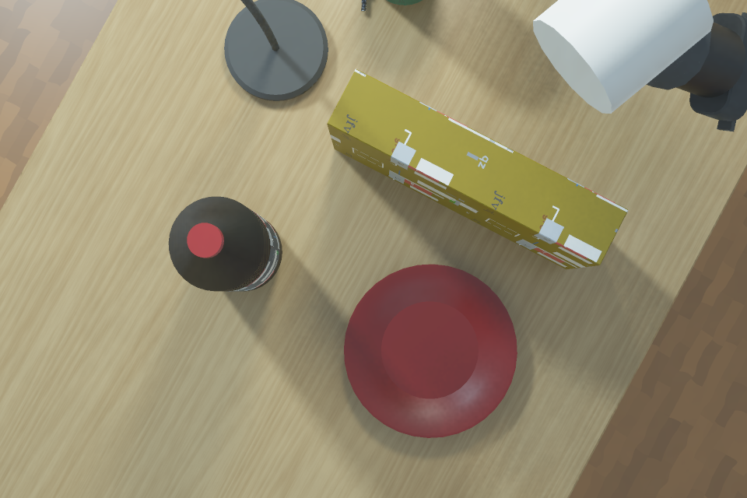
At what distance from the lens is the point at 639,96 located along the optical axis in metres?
1.387

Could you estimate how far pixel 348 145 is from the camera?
4.169 ft

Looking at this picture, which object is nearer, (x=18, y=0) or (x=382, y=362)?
(x=382, y=362)

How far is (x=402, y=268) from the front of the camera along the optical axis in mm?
1359

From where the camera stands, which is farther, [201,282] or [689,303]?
[689,303]

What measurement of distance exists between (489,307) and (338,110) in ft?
1.034

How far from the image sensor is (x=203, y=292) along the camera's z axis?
1.380 meters

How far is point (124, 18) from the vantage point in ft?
4.565

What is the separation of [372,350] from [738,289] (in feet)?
3.415

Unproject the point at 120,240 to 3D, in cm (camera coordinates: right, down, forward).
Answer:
(-28.2, -1.0, 138.3)

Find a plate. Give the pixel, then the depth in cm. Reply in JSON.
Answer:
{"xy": [430, 351], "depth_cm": 137.4}

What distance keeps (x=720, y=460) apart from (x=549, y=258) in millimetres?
988

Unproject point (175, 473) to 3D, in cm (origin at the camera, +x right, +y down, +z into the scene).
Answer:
(-21.9, 24.8, 137.3)

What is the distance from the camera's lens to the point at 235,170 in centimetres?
138.5

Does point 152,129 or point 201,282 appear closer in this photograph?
point 201,282

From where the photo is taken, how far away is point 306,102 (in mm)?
1388

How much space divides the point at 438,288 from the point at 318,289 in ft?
0.436

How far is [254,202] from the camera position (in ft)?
4.540
